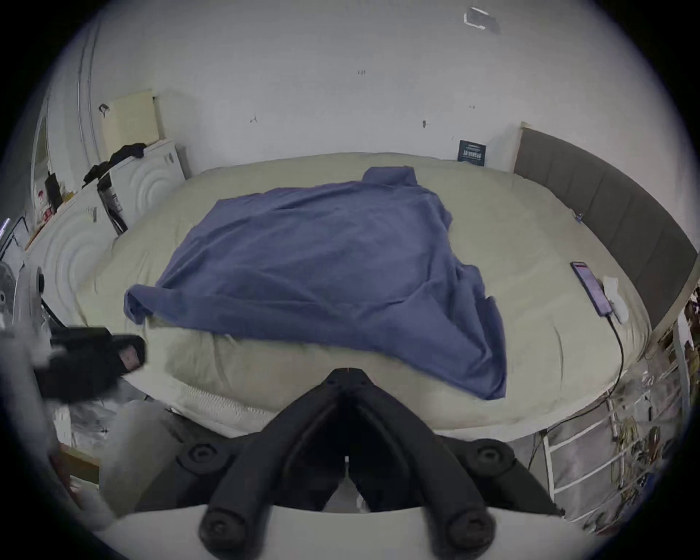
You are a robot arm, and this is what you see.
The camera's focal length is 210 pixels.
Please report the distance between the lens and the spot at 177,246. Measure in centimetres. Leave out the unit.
40.2
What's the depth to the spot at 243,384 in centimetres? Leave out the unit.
20.0
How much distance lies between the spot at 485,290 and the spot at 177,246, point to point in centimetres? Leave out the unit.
67.0
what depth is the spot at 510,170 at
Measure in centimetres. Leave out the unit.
93.0
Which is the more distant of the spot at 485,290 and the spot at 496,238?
spot at 496,238
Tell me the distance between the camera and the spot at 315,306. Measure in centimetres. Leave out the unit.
26.0
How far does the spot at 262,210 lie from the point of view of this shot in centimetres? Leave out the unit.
46.1
